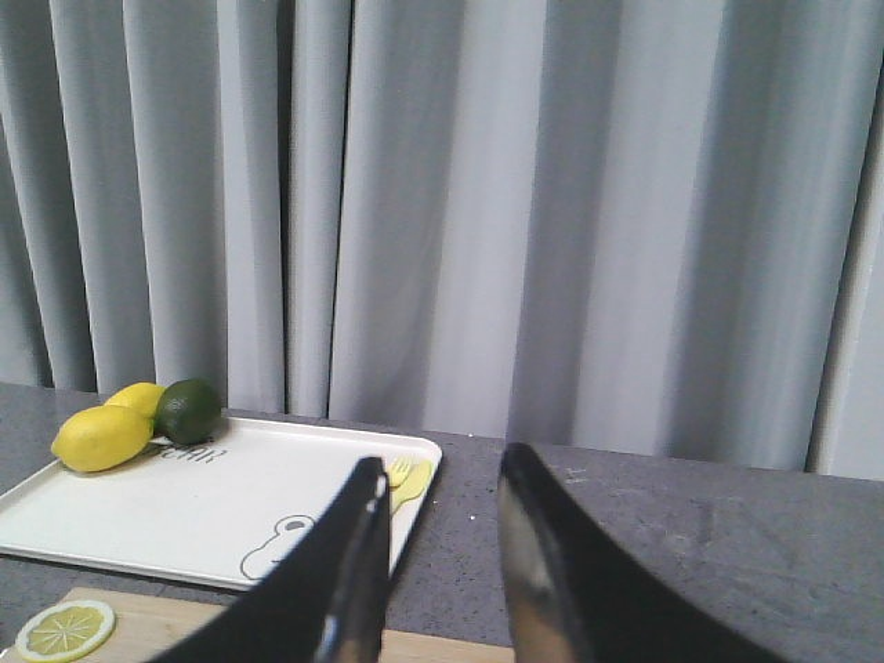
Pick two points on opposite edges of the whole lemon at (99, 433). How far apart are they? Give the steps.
Real size ~ 6.2 cm
Endpoints: (91, 407), (111, 466)
Apparent size = sqrt((111 - 91)**2 + (466 - 407)**2) = 62 px
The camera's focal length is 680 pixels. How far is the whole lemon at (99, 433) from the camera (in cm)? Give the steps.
Depth = focal length * real size / apparent size = 680 * 6.2 / 62 = 68.0 cm
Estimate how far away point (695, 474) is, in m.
0.720
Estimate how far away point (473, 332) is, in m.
0.798
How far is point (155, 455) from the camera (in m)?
0.719
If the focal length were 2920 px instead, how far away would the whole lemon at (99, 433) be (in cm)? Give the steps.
Depth = focal length * real size / apparent size = 2920 * 6.2 / 62 = 292.0 cm
